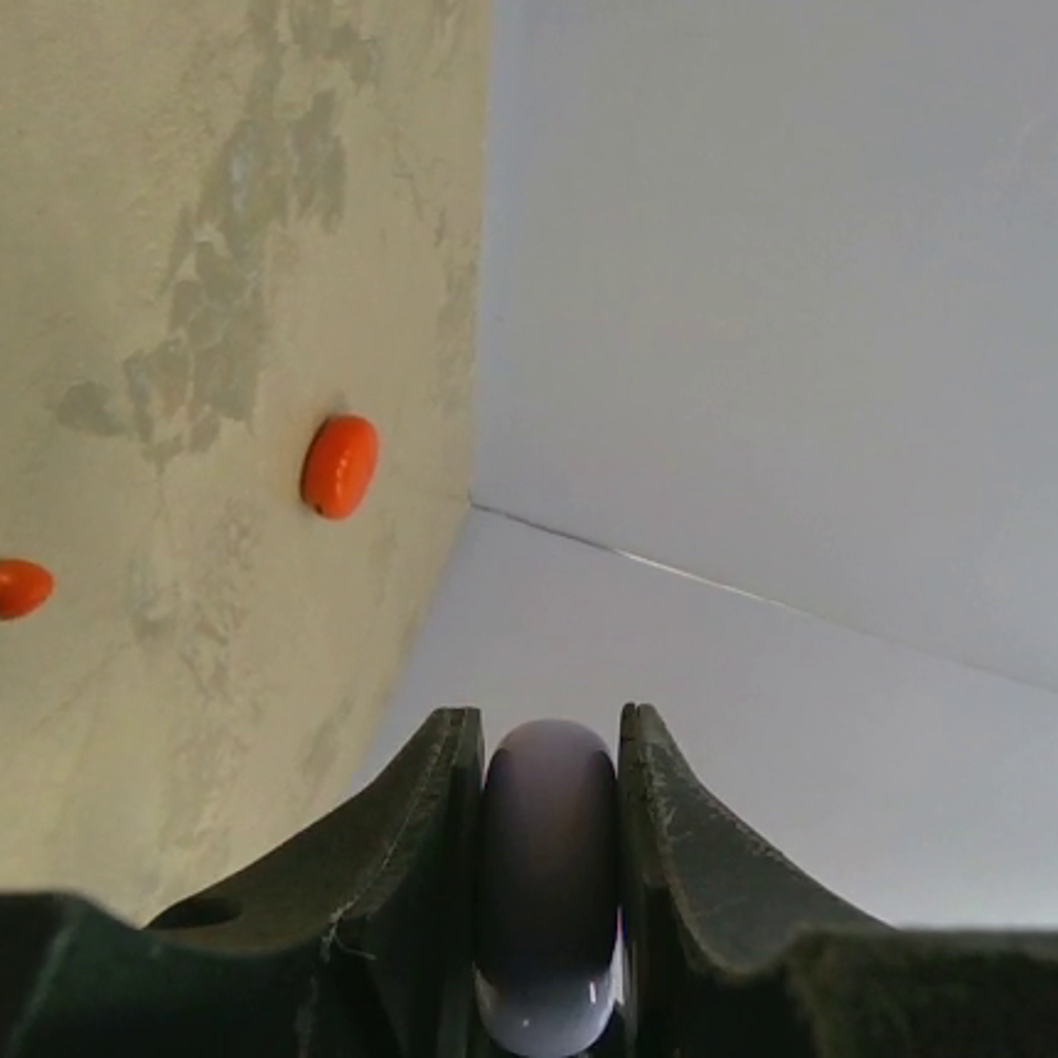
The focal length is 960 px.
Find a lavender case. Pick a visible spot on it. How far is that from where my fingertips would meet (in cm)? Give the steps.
Where the fingertips would meet: at (547, 725), depth ≈ 14.8 cm
Lavender case: at (547, 879), depth ≈ 11.2 cm
Forward = object depth − fingertip depth = 11.2 − 14.8 = -3.6 cm
Right of the fingertips ≈ 0.2 cm
Down from the fingertips ≈ 1.2 cm
Total distance = √(forward² + right² + down²) = √((-3.6)² + 0.2² + 1.2²) = 3.8 cm
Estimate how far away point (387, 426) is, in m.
0.539
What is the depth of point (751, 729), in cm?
88.1
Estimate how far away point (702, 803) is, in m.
0.100
